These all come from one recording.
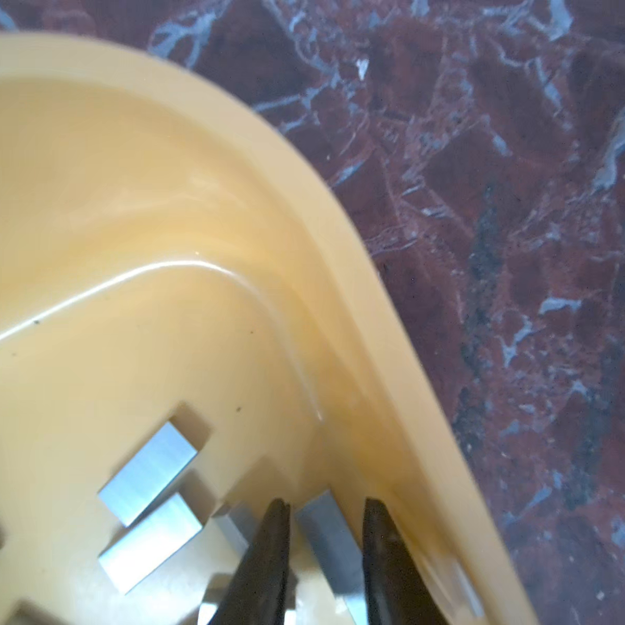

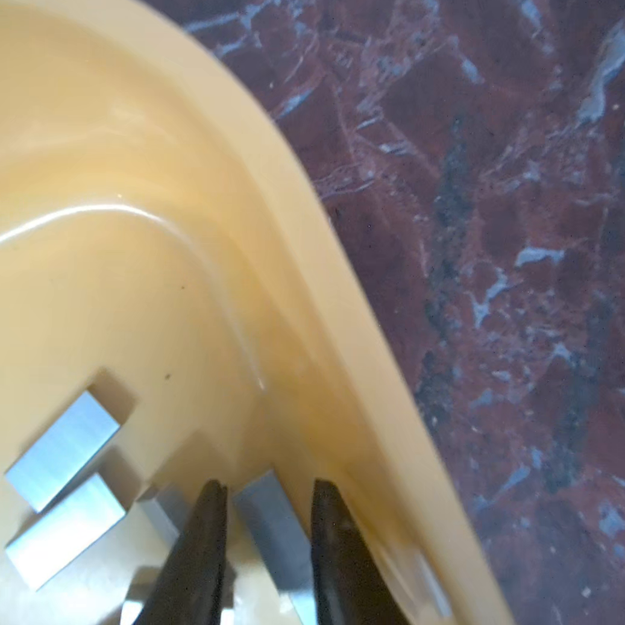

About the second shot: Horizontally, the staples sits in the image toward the left.
